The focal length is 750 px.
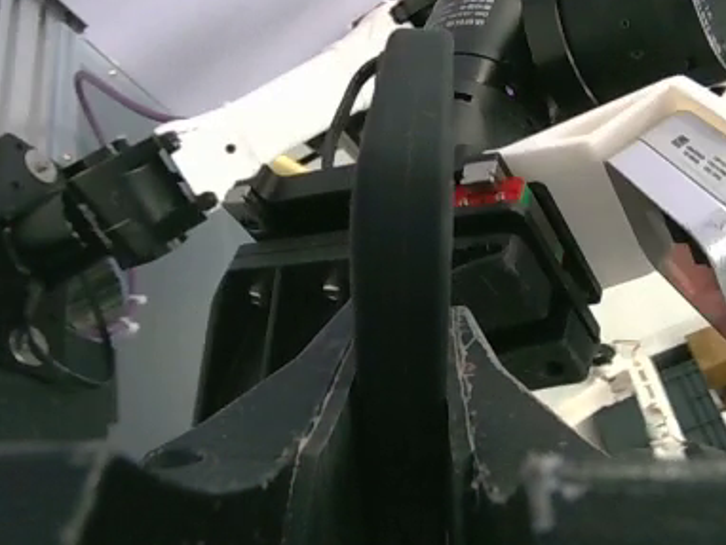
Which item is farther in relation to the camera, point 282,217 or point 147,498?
point 282,217

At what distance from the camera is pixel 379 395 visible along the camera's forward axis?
9.5 centimetres

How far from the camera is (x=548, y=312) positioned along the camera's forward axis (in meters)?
0.192

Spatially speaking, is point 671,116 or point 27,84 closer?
point 671,116

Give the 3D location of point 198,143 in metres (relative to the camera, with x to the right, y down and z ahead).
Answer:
(-0.109, -0.087, 0.508)

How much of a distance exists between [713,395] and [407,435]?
2.198 metres

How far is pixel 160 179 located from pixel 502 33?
0.321 m

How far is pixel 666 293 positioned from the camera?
233.4 cm

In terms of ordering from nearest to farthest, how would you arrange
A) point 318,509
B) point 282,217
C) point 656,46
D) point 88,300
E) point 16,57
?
point 318,509 < point 656,46 < point 282,217 < point 88,300 < point 16,57

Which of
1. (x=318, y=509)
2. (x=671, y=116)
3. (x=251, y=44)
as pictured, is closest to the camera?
(x=318, y=509)

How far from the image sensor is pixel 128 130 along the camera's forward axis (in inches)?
30.87

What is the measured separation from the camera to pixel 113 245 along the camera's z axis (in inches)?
20.92

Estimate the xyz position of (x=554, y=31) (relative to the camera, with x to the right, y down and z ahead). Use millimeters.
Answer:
(58, -74, 220)

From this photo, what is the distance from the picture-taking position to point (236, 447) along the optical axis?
0.263 ft

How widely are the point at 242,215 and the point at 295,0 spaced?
65.9cm

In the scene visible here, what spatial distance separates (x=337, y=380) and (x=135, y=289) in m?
0.615

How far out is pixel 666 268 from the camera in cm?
18.2

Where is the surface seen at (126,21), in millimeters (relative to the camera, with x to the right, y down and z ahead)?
(-245, -262, 789)

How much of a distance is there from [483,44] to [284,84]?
29.4cm

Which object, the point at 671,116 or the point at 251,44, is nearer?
the point at 671,116

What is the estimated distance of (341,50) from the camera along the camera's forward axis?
513 millimetres

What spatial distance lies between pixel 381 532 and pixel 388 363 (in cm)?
2.6

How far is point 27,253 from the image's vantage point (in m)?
0.553
